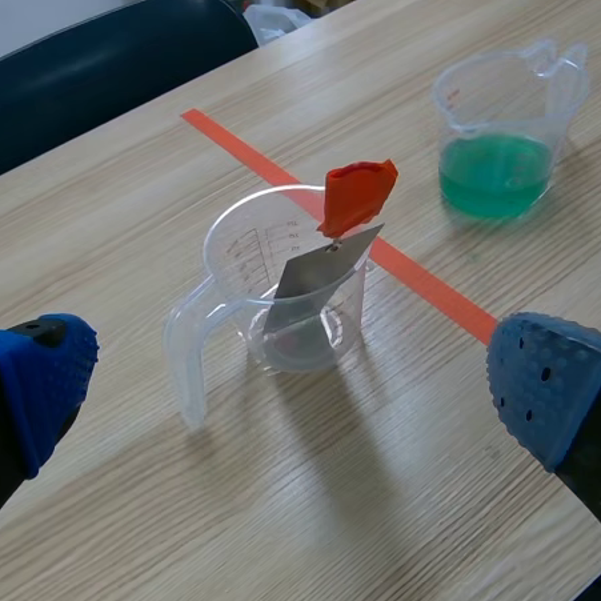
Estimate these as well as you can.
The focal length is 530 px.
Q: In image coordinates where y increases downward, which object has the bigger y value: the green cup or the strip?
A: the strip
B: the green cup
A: A
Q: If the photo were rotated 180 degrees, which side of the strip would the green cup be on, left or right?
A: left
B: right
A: A
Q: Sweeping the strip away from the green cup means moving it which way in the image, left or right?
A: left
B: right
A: A
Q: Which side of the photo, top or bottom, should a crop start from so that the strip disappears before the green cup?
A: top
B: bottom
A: B
